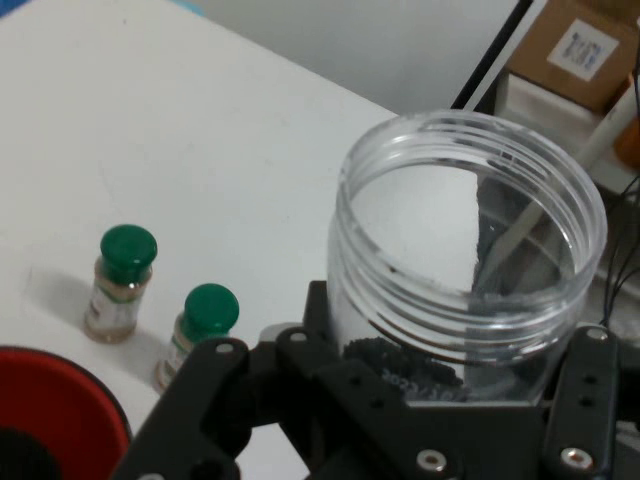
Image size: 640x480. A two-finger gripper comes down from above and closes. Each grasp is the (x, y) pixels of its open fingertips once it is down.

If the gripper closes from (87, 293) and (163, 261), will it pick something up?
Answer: Yes

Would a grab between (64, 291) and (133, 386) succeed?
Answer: No

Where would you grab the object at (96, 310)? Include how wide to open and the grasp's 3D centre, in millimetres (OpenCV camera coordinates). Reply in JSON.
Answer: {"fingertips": [[79, 263], [167, 280]], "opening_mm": 60, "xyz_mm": [-138, 23, 426]}

